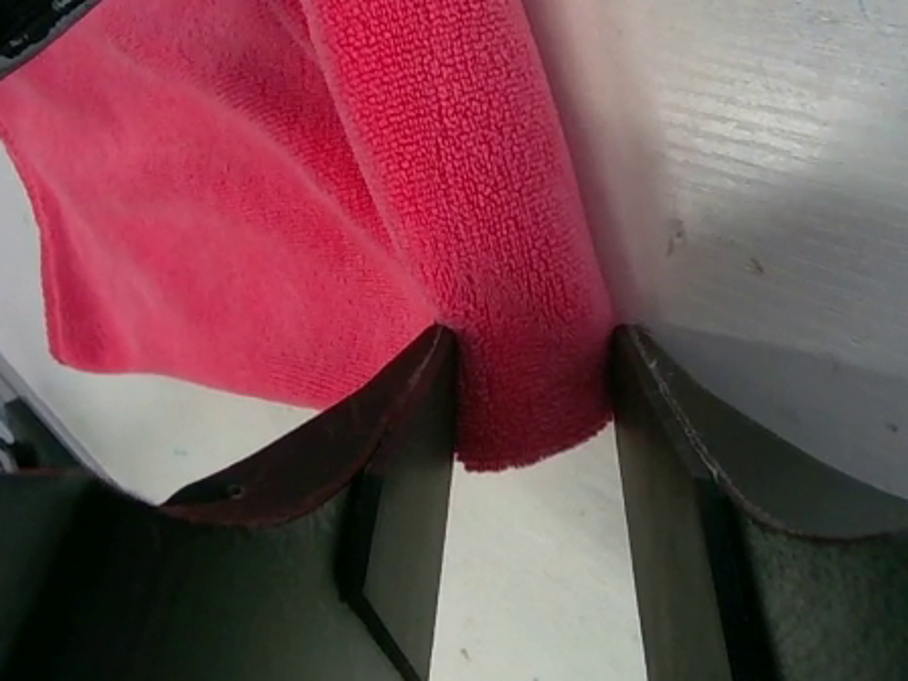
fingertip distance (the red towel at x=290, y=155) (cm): 7.4
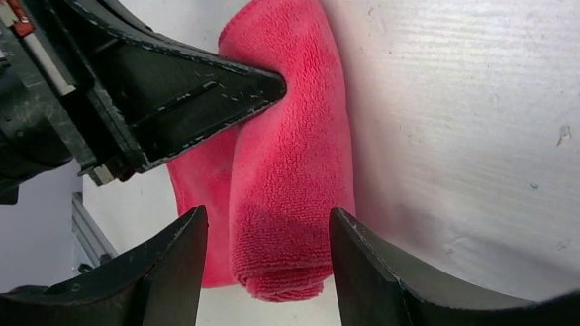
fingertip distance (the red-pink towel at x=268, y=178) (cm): 2.7
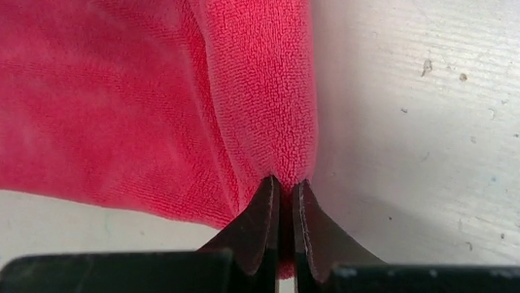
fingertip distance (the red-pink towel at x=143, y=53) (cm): 10.4
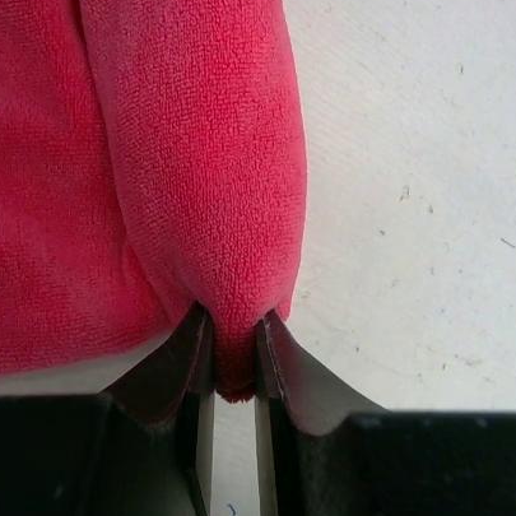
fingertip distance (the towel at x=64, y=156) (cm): 7.1
